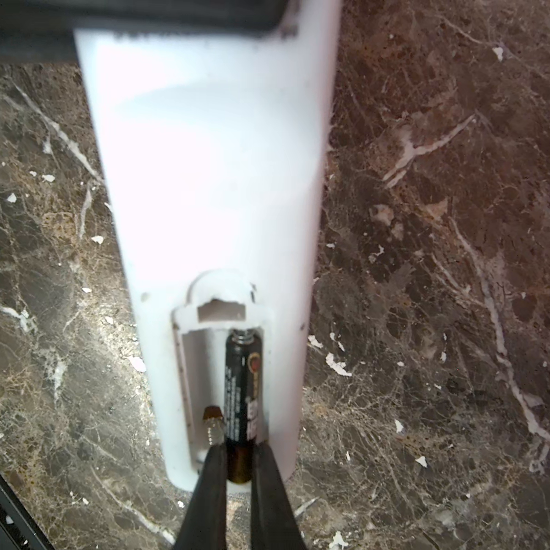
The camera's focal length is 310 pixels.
physical length of the battery (m): 0.046
